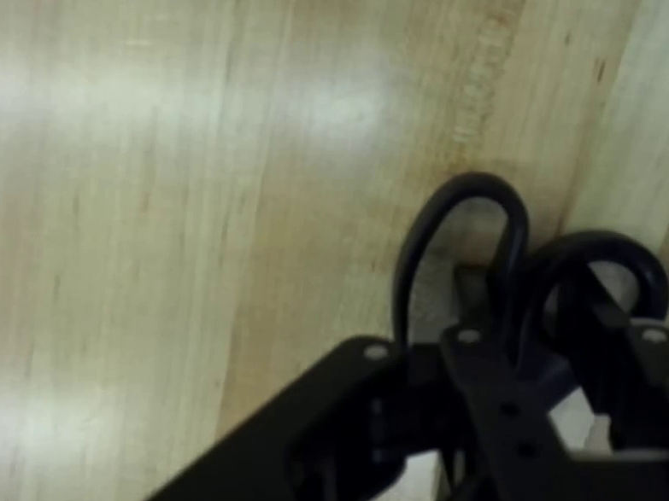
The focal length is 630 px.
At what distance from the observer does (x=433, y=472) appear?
19.2 cm

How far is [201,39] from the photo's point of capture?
0.155 m

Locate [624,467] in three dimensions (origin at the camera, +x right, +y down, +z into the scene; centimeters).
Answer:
(4.3, 3.2, 8.9)

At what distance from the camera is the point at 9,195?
17.4 centimetres

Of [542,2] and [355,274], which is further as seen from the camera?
[355,274]

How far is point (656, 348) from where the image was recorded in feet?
0.380

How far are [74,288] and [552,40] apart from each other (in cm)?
14.0

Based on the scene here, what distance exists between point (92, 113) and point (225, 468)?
4.21 inches

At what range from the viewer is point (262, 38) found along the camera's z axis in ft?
0.503

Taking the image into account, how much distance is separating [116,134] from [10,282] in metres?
0.052

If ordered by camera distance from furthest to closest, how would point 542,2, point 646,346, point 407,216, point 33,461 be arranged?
point 33,461
point 407,216
point 542,2
point 646,346

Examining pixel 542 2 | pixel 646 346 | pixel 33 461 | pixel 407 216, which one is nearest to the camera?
pixel 646 346

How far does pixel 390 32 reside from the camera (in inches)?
5.86

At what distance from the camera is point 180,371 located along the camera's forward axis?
185mm

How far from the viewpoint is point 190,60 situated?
0.157 metres

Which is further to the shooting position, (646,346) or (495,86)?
(495,86)

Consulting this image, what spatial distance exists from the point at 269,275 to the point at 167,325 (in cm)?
3.3

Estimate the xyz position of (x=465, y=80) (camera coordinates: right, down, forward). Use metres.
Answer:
(0.032, -0.042, 0.150)

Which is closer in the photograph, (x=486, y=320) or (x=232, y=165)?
(x=486, y=320)

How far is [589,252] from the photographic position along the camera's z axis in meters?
0.152

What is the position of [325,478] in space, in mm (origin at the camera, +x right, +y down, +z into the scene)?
(-1, 36, 99)

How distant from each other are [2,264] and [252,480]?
0.401 feet

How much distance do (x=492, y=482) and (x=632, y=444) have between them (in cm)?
5.7
